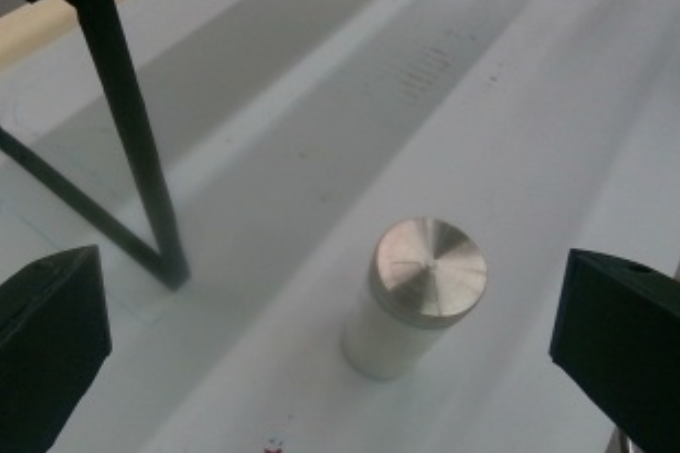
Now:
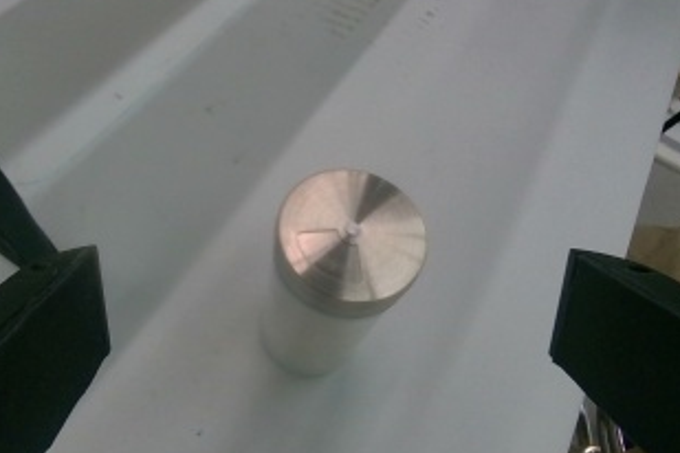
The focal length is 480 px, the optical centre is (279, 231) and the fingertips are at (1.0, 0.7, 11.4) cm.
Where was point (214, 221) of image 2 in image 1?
[306, 246]
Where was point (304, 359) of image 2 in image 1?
[378, 361]
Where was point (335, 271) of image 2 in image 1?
[416, 292]
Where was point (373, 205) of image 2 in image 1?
[448, 247]
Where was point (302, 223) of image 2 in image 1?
[394, 255]
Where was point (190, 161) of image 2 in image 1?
[286, 196]
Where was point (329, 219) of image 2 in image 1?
[414, 255]
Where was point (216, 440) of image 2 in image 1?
[304, 423]
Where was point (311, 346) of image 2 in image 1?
[384, 348]
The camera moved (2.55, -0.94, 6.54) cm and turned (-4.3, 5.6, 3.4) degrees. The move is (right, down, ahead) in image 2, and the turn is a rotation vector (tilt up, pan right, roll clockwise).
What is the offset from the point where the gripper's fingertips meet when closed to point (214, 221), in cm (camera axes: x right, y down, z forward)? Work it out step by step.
Match in image 1: (306, 246)
Lens distortion: small
Corrected for the turn = (306, 246) rotated by (4.3, -5.6, -3.4) degrees = (259, 210)
Shift in x = 259 - 214 = 45 px
Pixels from centre = 259 - 279 = -20 px
Depth = (focal length · move right - pixels from centre · move ahead) / shift = (480 · 2.55 - (-20) · 6.54) / 45 = (1224 - (-130.8)) / 45 = 1354.8 / 45 = 30.1 cm
Right of the camera = (x - centre x) · depth / focal length = (214 - 279) · 30.1 / 480 = -4.1 cm
Down from the camera = (y - centre y) · depth / focal length = (221 - 231) · 30.1 / 480 = -0.6 cm
From the fingertips = (right, down, depth) - fingertips = (-4.1, -0.6, 30.1) - (1.0, 0.7, 11.4) = (-5.1, -1.3, 18.7) cm
Between the fingers? no
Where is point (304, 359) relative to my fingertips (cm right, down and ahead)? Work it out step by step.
Match in image 1: (378, 361)
Lens distortion: small
Corrected for the turn = (378, 361) rotated by (4.3, -5.6, -3.4) degrees = (335, 317)
Shift in y = 317 - 359 = -42 px
Pixels from centre = 317 - 231 = 86 px
Depth = (focal length · move down - pixels from centre · move ahead) / shift = (480 · (-0.94) - 86 · 6.54) / (-42) = (-451.2 - 562.44) / (-42) = -1013.64 / (-42) = 24.1 cm
Right of the camera = (x - centre x) · depth / focal length = (304 - 279) · 24.1 / 480 = 1.3 cm
Down from the camera = (y - centre y) · depth / focal length = (359 - 231) · 24.1 / 480 = 6.4 cm
From the fingertips = (right, down, depth) - fingertips = (1.3, 6.4, 24.1) - (1.0, 0.7, 11.4) = (0.3, 5.7, 12.7) cm
Between the fingers? no
